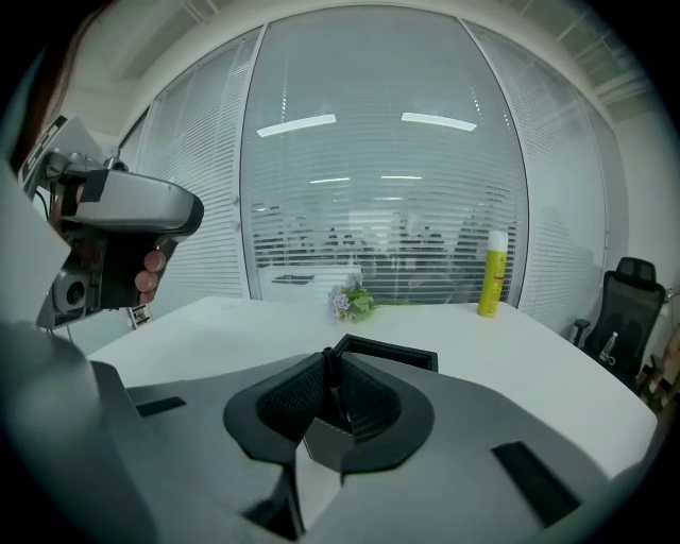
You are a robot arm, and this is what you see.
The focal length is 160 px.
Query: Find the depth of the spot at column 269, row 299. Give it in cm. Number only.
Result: 58.2
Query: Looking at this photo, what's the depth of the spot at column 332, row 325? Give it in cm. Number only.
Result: 40.2
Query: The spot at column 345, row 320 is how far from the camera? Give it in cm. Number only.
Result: 42.0
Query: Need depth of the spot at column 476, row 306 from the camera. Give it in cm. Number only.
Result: 43.0
